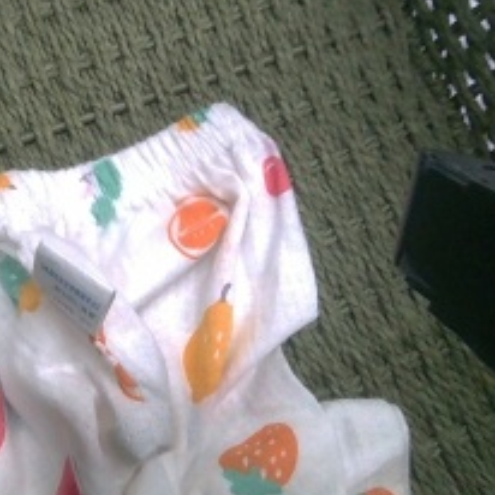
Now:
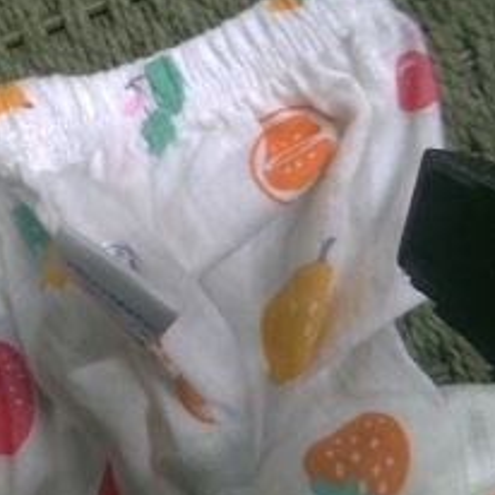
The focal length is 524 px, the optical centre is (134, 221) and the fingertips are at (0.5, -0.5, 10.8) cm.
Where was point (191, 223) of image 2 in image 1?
[127, 272]
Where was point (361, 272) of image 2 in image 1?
[253, 311]
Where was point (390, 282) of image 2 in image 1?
[273, 316]
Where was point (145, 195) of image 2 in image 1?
[94, 253]
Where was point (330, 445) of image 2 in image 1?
[240, 448]
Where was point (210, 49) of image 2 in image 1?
[139, 155]
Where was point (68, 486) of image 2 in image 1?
[30, 493]
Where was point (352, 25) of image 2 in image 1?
[231, 139]
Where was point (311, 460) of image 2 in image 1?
[225, 458]
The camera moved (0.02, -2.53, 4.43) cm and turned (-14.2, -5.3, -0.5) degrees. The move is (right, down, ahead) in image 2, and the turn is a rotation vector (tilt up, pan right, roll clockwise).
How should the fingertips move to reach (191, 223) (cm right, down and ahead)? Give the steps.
Match in image 1: (127, 272)
Lens distortion: small
With the camera's turn undone = (127, 272) rotated by (14.2, 5.3, 0.5) degrees = (176, 141)
Shift in y = 141 - 223 = -82 px
Pixels from centre = 141 - 221 = -80 px
Depth = (focal length * move down - pixels from centre * move ahead) / shift = (524 * (-2.53) - (-80) * 4.43) / (-82) = (-1325.72 - (-354.4)) / (-82) = -971.32 / (-82) = 11.8 cm
Right of the camera = (x - centre x) * depth / focal length = (191 - 134) * 11.8 / 524 = 1.3 cm
Down from the camera = (y - centre y) * depth / focal length = (223 - 221) * 11.8 / 524 = 0.0 cm
Offset = (right, down, depth) - fingertips = (1.3, 0.0, 11.8) - (0.5, -0.5, 10.8) = (0.8, 0.5, 1.0) cm
Would closing now pinch that exact spot? maybe
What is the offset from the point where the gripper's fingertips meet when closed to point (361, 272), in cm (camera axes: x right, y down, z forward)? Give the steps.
Match in image 1: (253, 311)
Lens distortion: small
With the camera's turn undone = (253, 311) rotated by (14.2, 5.3, 0.5) degrees = (303, 182)
Shift in y = 182 - 272 = -90 px
Pixels from centre = 182 - 221 = -39 px
Depth = (focal length * move down - pixels from centre * move ahead) / shift = (524 * (-2.53) - (-39) * 4.43) / (-90) = (-1325.72 - (-172.77)) / (-90) = -1152.95 / (-90) = 12.8 cm
Right of the camera = (x - centre x) * depth / focal length = (361 - 134) * 12.8 / 524 = 5.5 cm
Down from the camera = (y - centre y) * depth / focal length = (272 - 221) * 12.8 / 524 = 1.2 cm
Offset = (right, down, depth) - fingertips = (5.5, 1.2, 12.8) - (0.5, -0.5, 10.8) = (5.0, 1.7, 2.0) cm
Would closing now pinch that exact spot? no
